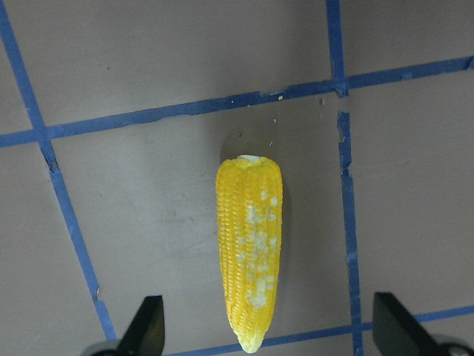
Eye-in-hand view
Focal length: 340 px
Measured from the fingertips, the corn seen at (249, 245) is 7.6 cm away.
